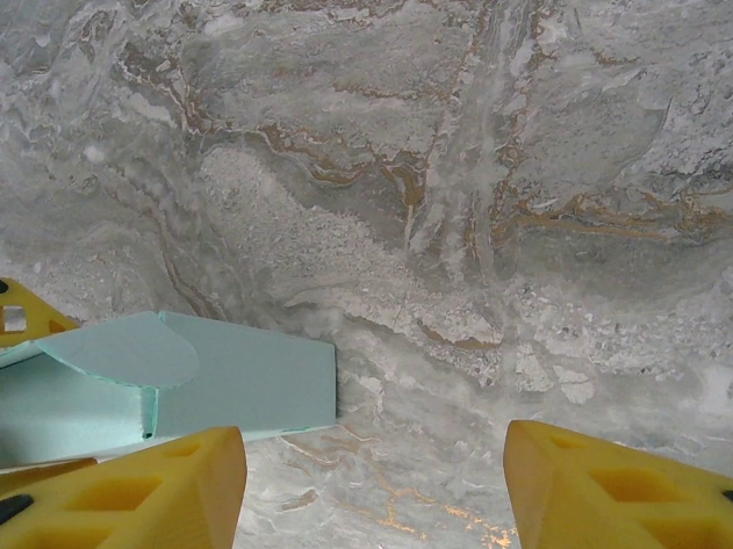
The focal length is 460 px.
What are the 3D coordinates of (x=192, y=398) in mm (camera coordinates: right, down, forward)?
(-60, 43, 156)

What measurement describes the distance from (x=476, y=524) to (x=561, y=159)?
0.159 m

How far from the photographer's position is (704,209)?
166mm

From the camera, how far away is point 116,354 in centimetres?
13.0

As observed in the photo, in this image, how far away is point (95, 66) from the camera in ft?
1.295

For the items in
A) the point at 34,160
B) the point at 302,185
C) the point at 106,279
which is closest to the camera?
the point at 302,185

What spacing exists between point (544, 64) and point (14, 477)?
28.6cm

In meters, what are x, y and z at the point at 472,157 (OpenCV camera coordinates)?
(0.050, -0.055, 0.213)

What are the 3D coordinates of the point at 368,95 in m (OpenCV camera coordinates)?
(0.001, -0.098, 0.247)

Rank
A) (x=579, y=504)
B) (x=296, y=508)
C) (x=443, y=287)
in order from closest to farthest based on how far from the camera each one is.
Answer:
(x=579, y=504)
(x=443, y=287)
(x=296, y=508)

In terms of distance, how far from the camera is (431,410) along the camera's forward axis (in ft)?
0.677

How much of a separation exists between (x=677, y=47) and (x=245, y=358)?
0.212 meters

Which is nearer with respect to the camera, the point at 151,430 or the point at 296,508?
the point at 151,430

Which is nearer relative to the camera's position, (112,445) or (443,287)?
(112,445)

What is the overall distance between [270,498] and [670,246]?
0.225 m

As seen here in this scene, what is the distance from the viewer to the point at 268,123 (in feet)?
0.926

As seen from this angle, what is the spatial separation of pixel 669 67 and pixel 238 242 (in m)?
0.233

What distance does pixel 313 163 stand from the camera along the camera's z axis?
0.260 metres

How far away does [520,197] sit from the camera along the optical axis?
0.200 m

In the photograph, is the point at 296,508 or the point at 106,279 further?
the point at 106,279

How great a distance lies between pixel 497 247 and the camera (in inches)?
7.93

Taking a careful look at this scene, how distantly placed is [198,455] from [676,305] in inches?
6.69

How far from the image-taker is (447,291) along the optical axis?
0.210 metres
